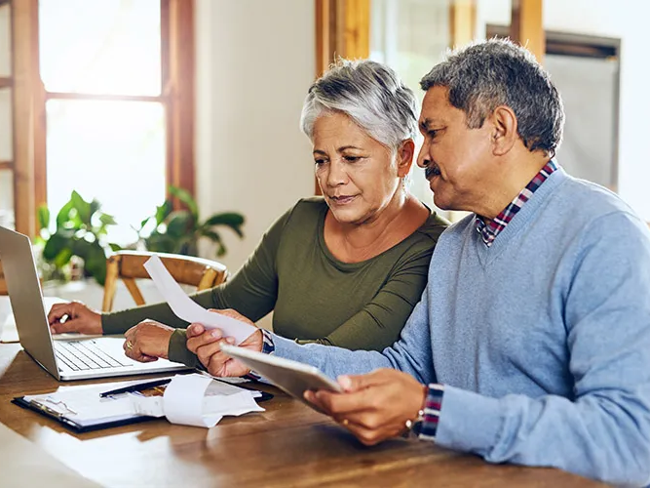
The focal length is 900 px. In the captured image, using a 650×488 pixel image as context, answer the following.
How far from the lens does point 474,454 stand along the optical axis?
1.22m

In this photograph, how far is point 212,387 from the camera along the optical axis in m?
1.57

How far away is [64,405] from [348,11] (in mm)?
2525

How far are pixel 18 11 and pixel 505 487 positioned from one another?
3684mm

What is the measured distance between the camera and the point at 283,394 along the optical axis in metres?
1.58

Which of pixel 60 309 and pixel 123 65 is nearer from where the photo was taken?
pixel 60 309

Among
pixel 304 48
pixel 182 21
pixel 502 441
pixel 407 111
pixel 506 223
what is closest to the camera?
pixel 502 441

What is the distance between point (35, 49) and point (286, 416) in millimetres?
3627

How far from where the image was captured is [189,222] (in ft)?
15.7

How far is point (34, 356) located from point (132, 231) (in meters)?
2.95

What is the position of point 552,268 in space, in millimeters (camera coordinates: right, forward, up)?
(355, 1400, -39)

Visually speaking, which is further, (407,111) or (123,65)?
(123,65)

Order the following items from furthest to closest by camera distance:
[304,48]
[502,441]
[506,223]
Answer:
1. [304,48]
2. [506,223]
3. [502,441]

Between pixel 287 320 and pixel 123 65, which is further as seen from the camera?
pixel 123 65

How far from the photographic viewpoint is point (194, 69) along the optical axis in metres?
4.82

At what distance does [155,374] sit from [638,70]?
2.84 meters

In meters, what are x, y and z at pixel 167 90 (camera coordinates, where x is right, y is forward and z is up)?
(-0.85, 4.87, 0.83)

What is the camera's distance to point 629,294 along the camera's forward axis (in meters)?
1.25

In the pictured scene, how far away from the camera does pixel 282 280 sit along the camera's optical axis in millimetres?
2207

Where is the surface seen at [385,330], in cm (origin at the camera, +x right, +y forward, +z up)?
(13, 188, -18)

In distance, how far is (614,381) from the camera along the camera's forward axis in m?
1.21

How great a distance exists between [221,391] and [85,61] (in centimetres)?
353

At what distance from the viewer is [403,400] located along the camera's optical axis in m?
1.23
